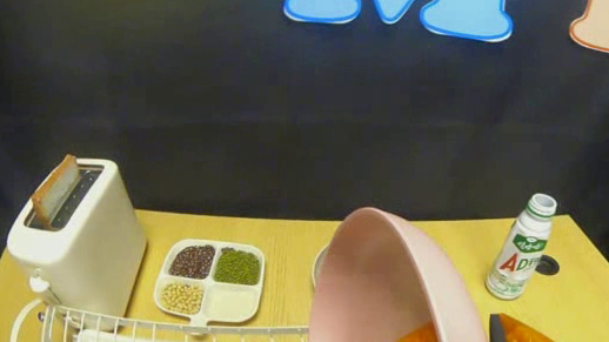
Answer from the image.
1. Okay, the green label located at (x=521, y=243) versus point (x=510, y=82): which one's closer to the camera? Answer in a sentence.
In the depth comparison of the green label located at (x=521, y=243) and point (x=510, y=82), the closer one is the green label located at (x=521, y=243).
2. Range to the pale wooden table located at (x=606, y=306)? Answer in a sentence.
The estimated depth of the pale wooden table located at (x=606, y=306) from the camera is 17.3 inches.
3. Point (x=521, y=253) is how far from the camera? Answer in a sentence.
From where the picture was taken, point (x=521, y=253) is about 17.3 inches away.
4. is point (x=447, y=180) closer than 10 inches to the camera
no
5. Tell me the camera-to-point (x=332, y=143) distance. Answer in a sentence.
Point (x=332, y=143) lies at roughly 25.3 inches from the camera.
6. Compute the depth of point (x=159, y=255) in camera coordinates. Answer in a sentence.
Point (x=159, y=255) appears at a camera distance of 23.9 inches.
